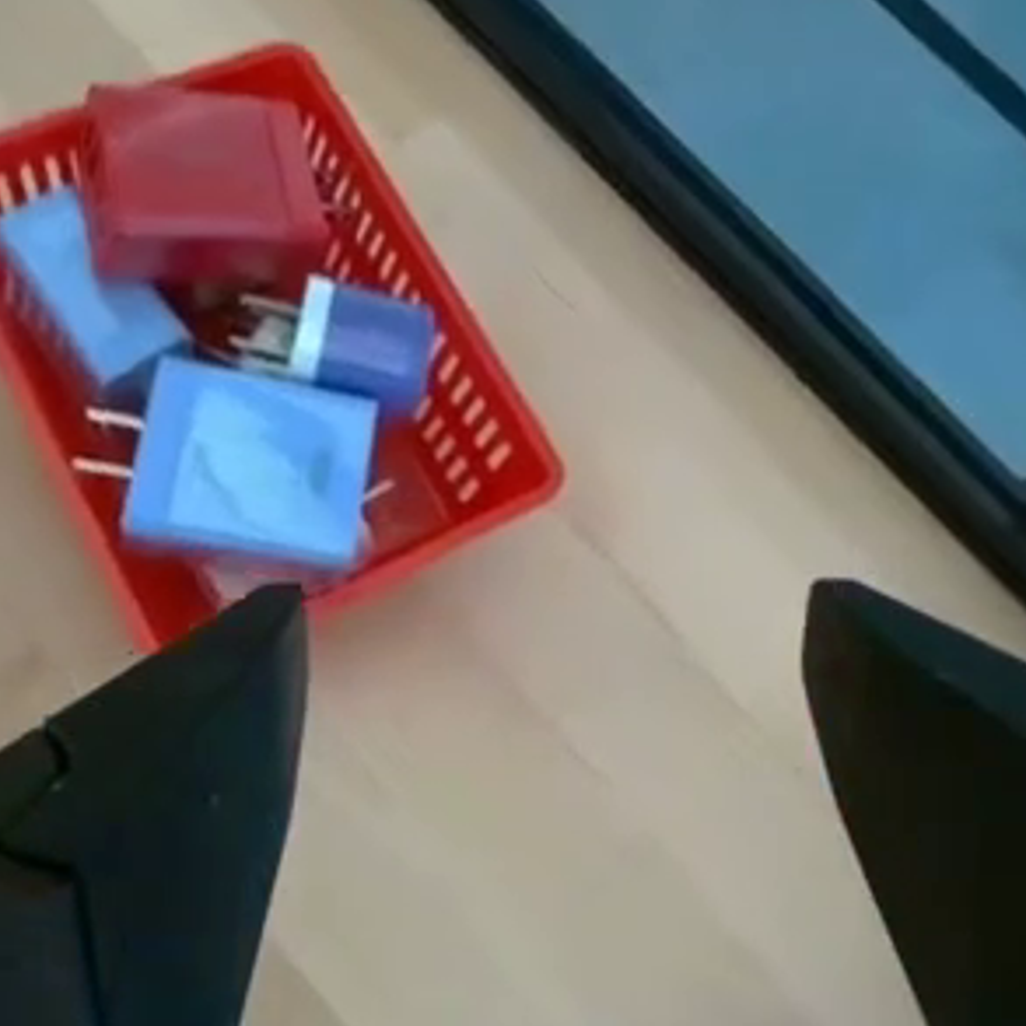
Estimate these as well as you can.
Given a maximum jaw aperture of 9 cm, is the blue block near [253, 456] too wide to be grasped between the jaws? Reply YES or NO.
NO
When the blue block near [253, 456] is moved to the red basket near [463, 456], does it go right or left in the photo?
Right
